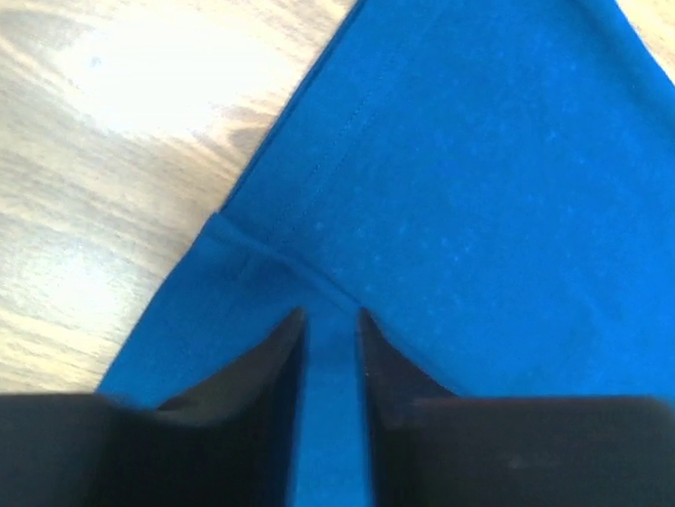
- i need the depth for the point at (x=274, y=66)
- The point at (x=274, y=66) sits about 16.5 centimeters away.
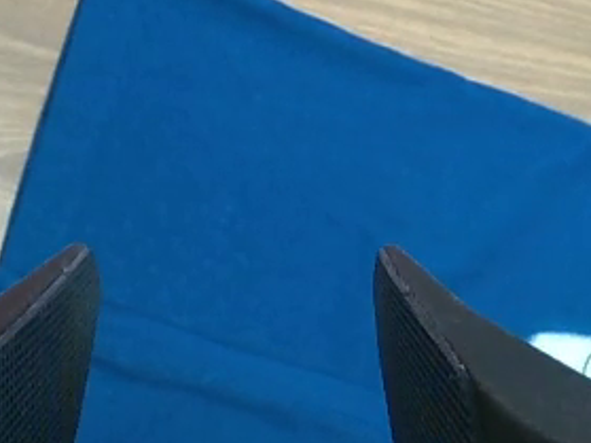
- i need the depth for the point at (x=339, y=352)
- The point at (x=339, y=352) sits about 39.9 centimeters away.
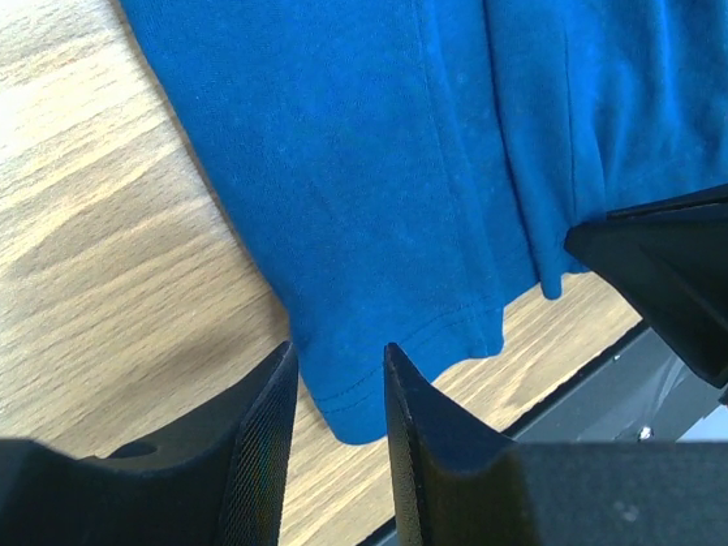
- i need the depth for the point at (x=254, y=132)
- The point at (x=254, y=132) sits about 14.2 centimeters away.
